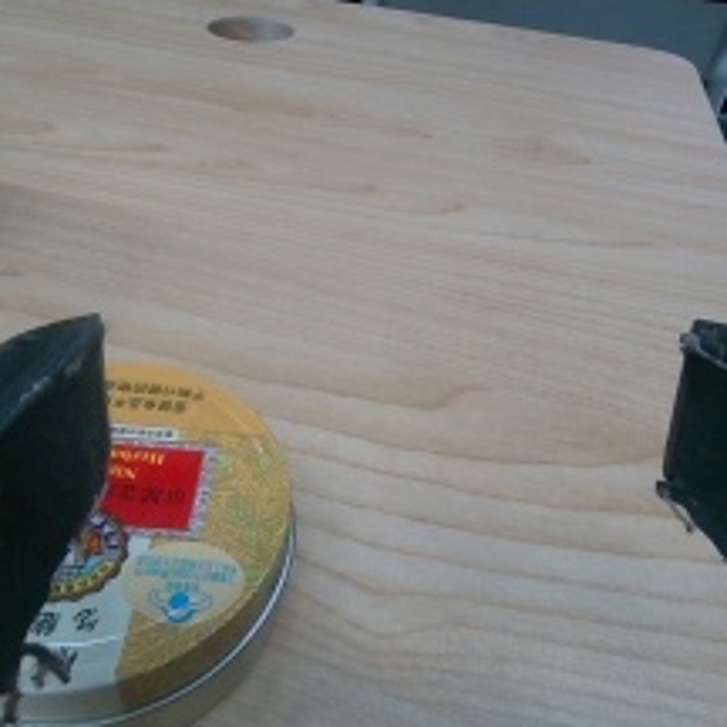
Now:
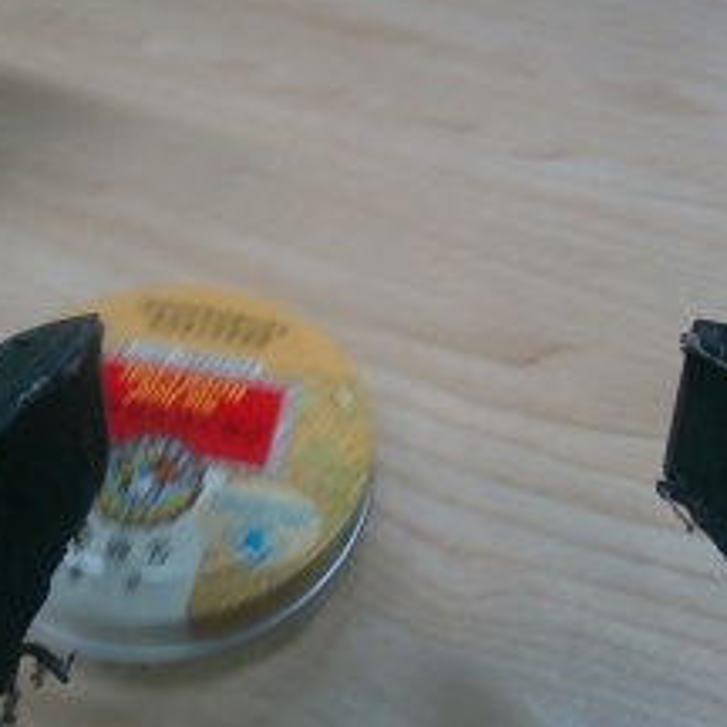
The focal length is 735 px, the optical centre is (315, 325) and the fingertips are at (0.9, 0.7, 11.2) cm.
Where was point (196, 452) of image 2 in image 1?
[119, 520]
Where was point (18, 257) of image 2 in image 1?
out of view
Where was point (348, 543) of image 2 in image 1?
[273, 594]
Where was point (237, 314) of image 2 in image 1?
[152, 385]
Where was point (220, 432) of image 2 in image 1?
[141, 499]
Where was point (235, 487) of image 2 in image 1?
[159, 550]
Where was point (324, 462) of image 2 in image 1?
[245, 518]
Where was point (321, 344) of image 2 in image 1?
[236, 406]
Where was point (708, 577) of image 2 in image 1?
[620, 590]
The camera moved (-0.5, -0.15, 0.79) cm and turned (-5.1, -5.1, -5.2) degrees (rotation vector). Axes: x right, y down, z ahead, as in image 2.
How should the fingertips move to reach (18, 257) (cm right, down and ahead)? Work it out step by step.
In image 1: out of view, so can't triangulate
Estimated depth ~ 18.8 cm
Right of the camera = (x - centre x) * depth / focal length = (18 - 315) * 18.8 / 735 = -7.6 cm
Down from the camera = (y - centre y) * depth / focal length = (257 - 325) * 18.8 / 735 = -1.7 cm
From the fingertips = (right, down, depth) - fingertips = (-7.6, -1.7, 18.8) - (0.9, 0.7, 11.2) = (-8.5, -2.4, 7.6) cm
If I closed now, would that point be between the fingertips? no
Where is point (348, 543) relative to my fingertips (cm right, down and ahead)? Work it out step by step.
In image 1: (273, 594)
Lens distortion: small
Without the rotation = (273, 594) rotated by (5.1, 5.1, 5.2) degrees = (318, 520)
Parallax in x = 318 - 348 = -30 px
Pixels from centre = 318 - 315 = 3 px
Depth = (focal length * move right - pixels from centre * move ahead) / parallax = (735 * (-0.5) - 3 * 0.79) / (-30) = (-367.5 - 2.37) / (-30) = -369.87 / (-30) = 12.3 cm
Right of the camera = (x - centre x) * depth / focal length = (348 - 315) * 12.3 / 735 = 0.6 cm
Down from the camera = (y - centre y) * depth / focal length = (543 - 325) * 12.3 / 735 = 3.6 cm
From the fingertips = (right, down, depth) - fingertips = (0.6, 3.6, 12.3) - (0.9, 0.7, 11.2) = (-0.3, 2.9, 1.1) cm
If I closed now, would that point be between the fingertips? no
